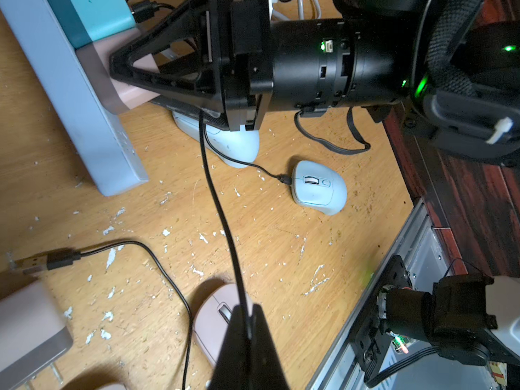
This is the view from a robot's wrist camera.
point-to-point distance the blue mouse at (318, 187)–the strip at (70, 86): 26.9 cm
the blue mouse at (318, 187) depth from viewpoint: 30.9 cm
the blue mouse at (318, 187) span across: 5.7 cm
